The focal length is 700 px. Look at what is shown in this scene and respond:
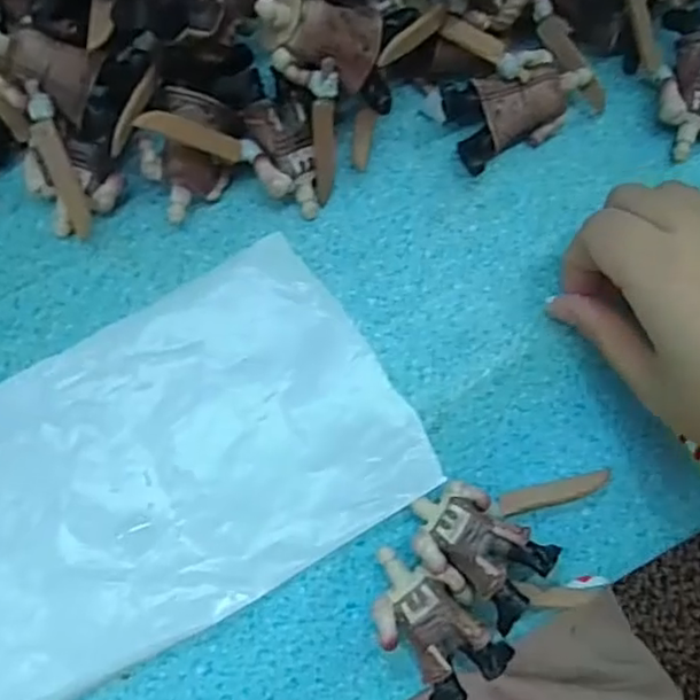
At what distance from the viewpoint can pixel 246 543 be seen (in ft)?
0.90

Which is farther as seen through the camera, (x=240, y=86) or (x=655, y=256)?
(x=240, y=86)

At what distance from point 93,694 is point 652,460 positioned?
23.3 cm

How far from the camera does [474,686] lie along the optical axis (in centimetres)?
37.8

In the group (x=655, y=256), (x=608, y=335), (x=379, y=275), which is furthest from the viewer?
(x=379, y=275)

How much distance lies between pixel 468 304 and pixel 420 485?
0.252ft

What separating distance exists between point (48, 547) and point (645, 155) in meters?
0.29

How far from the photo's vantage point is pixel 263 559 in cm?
27.2

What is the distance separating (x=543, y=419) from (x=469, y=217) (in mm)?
89

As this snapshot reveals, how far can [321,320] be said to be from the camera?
0.28 m

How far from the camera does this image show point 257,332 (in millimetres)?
283

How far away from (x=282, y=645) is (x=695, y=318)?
0.614ft

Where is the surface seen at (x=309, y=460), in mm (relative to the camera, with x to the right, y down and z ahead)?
(-16, 44, 279)

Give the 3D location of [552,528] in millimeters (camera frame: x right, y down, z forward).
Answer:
(80, 71, 278)

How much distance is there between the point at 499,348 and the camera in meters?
0.29

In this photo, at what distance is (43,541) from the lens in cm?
26.9

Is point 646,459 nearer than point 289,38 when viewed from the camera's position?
No

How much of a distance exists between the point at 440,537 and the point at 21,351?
6.94 inches

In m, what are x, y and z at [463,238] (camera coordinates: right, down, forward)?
(0.047, -0.047, 0.295)

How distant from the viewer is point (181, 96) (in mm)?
266

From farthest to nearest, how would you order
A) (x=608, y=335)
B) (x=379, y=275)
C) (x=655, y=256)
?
(x=379, y=275) → (x=608, y=335) → (x=655, y=256)

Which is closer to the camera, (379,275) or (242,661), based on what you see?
(242,661)

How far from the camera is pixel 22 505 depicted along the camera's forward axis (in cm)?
27.0
